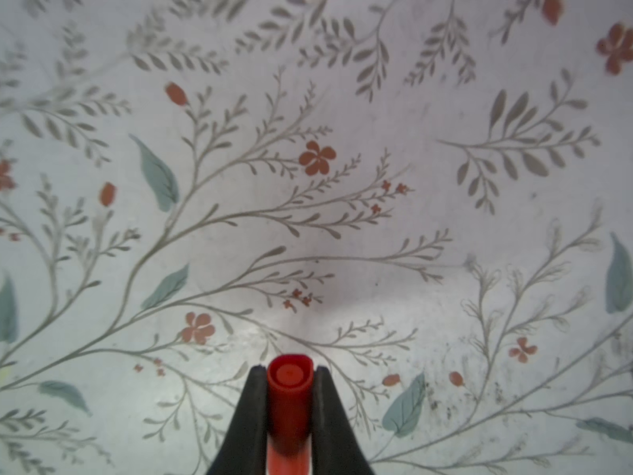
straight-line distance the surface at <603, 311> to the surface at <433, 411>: 8.9 cm
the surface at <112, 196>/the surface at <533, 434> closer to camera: The surface at <112, 196>
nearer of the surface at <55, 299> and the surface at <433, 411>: The surface at <55, 299>
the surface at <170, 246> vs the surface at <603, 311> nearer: The surface at <170, 246>
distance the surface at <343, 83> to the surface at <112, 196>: 10.9 cm
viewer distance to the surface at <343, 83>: 11.0 cm
